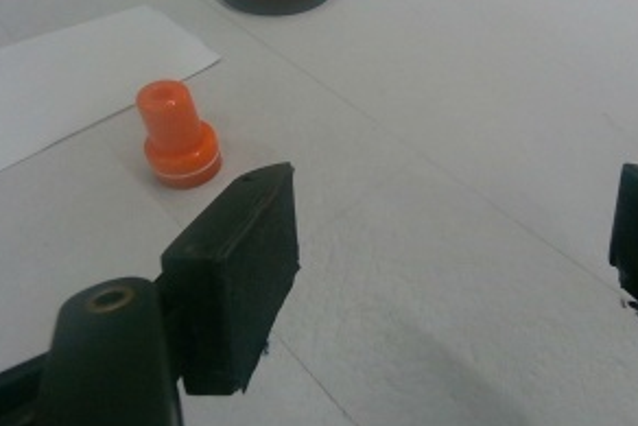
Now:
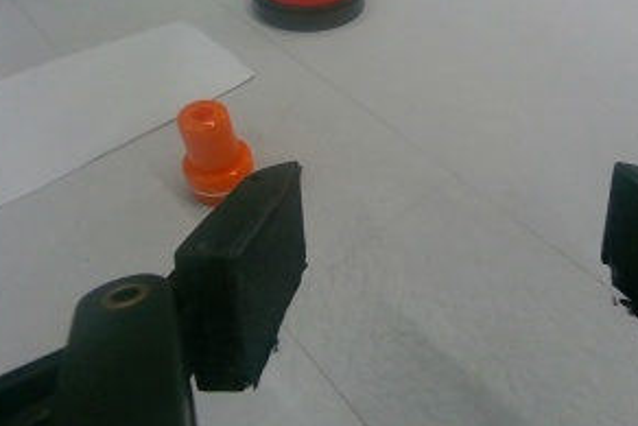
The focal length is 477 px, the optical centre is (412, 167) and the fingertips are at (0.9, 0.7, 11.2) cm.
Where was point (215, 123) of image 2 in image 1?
[176, 103]
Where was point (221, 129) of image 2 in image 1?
[183, 109]
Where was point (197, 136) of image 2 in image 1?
[158, 116]
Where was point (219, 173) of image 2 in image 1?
[182, 155]
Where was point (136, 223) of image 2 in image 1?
[97, 207]
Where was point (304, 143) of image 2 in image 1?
[271, 125]
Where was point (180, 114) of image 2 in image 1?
[139, 94]
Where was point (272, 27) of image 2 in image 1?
[237, 11]
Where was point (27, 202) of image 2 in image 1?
out of view
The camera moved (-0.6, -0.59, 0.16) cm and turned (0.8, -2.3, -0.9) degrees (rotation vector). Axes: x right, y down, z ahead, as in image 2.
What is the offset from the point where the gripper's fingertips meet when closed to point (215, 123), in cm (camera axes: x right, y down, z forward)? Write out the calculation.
Same point in image 1: (176, 103)
Lens distortion: small
Corrected for the turn = (176, 103) rotated by (-0.8, 2.3, 0.9) degrees = (201, 107)
Parallax in y = 107 - 123 = -16 px
Pixels from centre = 107 - 167 = -60 px
Depth = (focal length · move down - pixels from centre · move ahead) / parallax = (477 · (-0.59) - (-60) · 0.16) / (-16) = (-281.43 - (-9.6)) / (-16) = -271.83 / (-16) = 17.0 cm
Right of the camera = (x - centre x) · depth / focal length = (215 - 412) · 17.0 / 477 = -7.0 cm
Down from the camera = (y - centre y) · depth / focal length = (123 - 167) · 17.0 / 477 = -1.6 cm
Offset = (right, down, depth) - fingertips = (-7.0, -1.6, 17.0) - (0.9, 0.7, 11.2) = (-7.9, -2.3, 5.8) cm
Would closing now pinch that exact spot? no
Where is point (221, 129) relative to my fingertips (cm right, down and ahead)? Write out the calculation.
Same point in image 1: (183, 109)
Lens distortion: small
Corrected for the turn = (183, 109) rotated by (-0.8, 2.3, 0.9) degrees = (207, 113)
Parallax in y = 113 - 129 = -16 px
Pixels from centre = 113 - 167 = -54 px
Depth = (focal length · move down - pixels from centre · move ahead) / parallax = (477 · (-0.59) - (-54) · 0.16) / (-16) = (-281.43 - (-8.64)) / (-16) = -272.79 / (-16) = 17.0 cm
Right of the camera = (x - centre x) · depth / focal length = (221 - 412) · 17.0 / 477 = -6.8 cm
Down from the camera = (y - centre y) · depth / focal length = (129 - 167) · 17.0 / 477 = -1.4 cm
Offset = (right, down, depth) - fingertips = (-6.8, -1.4, 17.0) - (0.9, 0.7, 11.2) = (-7.7, -2.1, 5.8) cm
Would closing now pinch that exact spot? no
